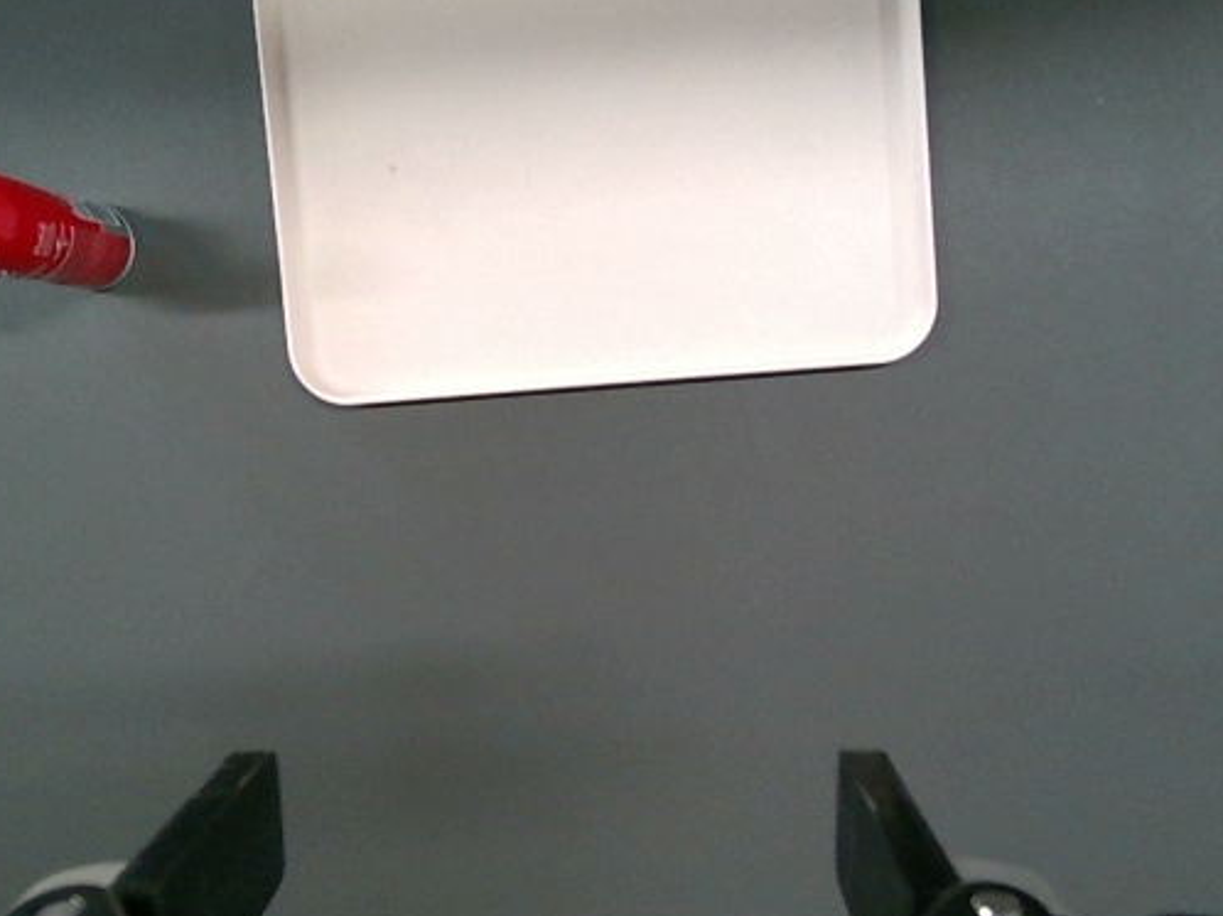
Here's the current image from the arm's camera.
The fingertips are 40.8 cm off the table.
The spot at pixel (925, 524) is 0.0 cm above the table.
